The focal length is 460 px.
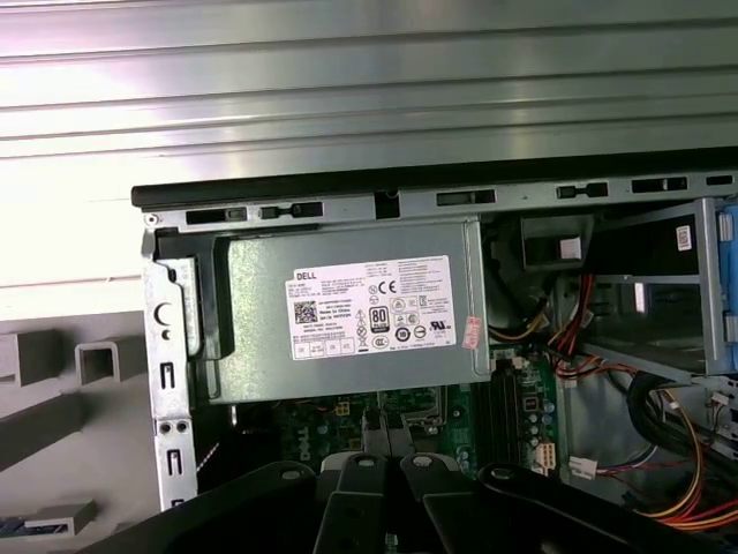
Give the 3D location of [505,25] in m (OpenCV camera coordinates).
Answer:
(0.113, -0.212, 0.369)

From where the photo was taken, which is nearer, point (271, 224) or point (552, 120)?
point (271, 224)

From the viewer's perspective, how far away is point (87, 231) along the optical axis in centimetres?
36.6

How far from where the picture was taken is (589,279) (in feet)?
1.04

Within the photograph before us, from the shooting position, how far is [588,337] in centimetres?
34.7

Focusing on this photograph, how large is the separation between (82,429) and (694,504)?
0.46 metres

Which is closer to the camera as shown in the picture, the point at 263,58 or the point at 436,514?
the point at 436,514

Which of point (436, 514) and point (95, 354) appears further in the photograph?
point (95, 354)

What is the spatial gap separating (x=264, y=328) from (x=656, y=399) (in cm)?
31.8

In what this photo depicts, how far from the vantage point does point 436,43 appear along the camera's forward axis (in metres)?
0.37

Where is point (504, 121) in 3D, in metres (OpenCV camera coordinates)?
(0.112, -0.133, 0.370)

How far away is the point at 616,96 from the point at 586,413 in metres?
0.26

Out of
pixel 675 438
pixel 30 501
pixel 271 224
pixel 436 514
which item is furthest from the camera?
pixel 30 501

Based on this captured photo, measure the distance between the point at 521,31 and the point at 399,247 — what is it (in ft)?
0.88

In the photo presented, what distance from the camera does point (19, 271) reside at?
365mm

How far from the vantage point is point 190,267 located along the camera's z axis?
20.0 cm

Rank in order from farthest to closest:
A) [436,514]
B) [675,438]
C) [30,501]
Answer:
[30,501] > [675,438] > [436,514]

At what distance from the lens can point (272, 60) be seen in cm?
36.6

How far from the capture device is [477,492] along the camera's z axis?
98 mm

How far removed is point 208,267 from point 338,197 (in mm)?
66

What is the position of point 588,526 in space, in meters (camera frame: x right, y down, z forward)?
(0.041, 0.044, 0.083)

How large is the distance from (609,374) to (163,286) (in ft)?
1.15

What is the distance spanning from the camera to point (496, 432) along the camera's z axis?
35.9 centimetres
